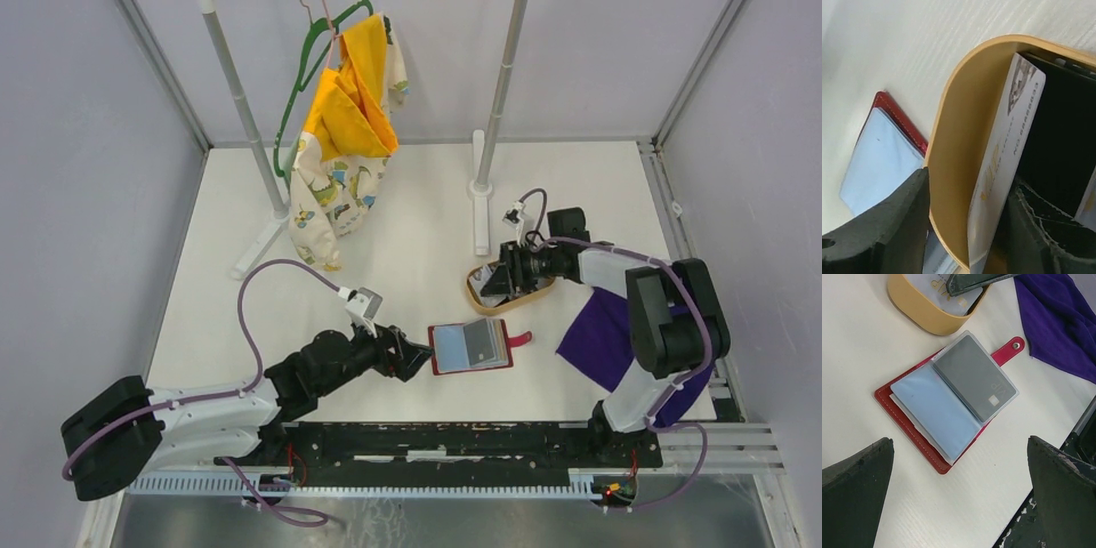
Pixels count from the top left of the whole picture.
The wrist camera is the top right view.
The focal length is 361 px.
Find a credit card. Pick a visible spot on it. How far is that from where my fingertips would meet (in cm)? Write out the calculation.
Where the fingertips would meet: pixel (963, 175), depth ≈ 15.0 cm
Credit card: pixel (999, 158), depth ≈ 14.1 cm
Forward = object depth − fingertip depth = 14.1 − 15.0 = -0.9 cm
Right of the fingertips ≈ 1.4 cm
Down from the fingertips ≈ -0.7 cm
Distance = √(forward² + right² + down²) = √((-0.9)² + 1.4² + (-0.7)²) = 1.8 cm
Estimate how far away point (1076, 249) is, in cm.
7.0
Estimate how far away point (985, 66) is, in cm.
15.5
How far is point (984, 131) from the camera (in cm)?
17.6
